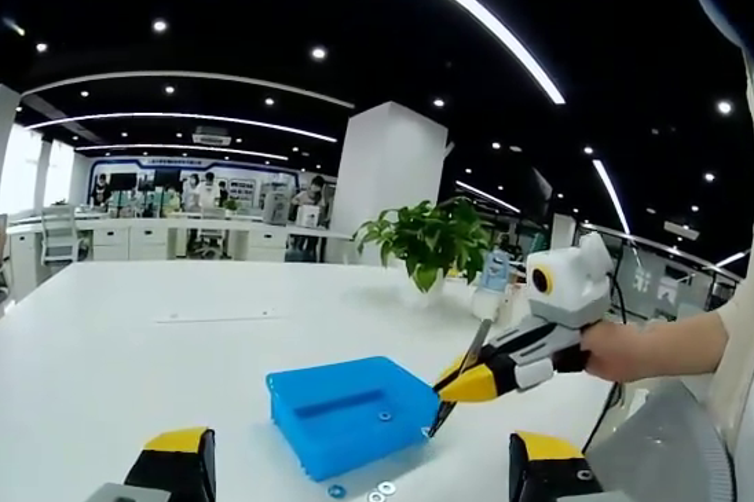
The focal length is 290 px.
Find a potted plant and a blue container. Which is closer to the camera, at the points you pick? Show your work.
Potted plant: pixel (442, 238), depth ≈ 72.7 cm
Blue container: pixel (344, 414), depth ≈ 31.9 cm
Depths: 31.9 < 72.7
Closer: blue container
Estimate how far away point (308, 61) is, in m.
2.348
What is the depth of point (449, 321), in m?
0.754
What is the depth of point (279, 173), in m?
5.003
